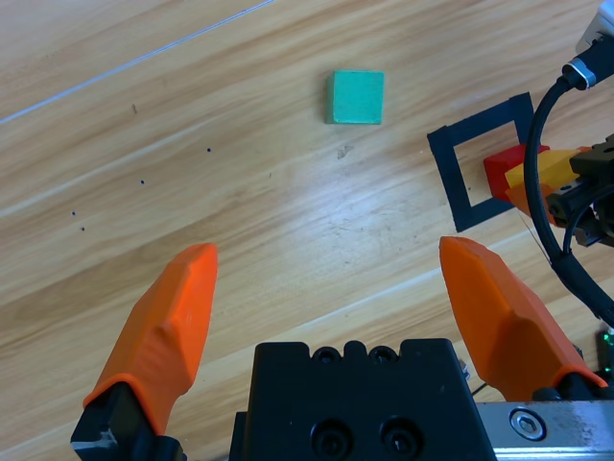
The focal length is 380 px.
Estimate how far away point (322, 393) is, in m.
0.07
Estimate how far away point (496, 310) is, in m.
0.10
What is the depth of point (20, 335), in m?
0.36
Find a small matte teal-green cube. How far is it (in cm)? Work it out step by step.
Pixel: (355, 91)
Edges: (355, 70), (355, 123)
Size in pixels = 123 − 70 = 53 px
Physical size ≈ 4.0 cm
Depth = focal length × physical size ÷ size in pixels = 380 × 4.0 ÷ 53 = 28.7 cm
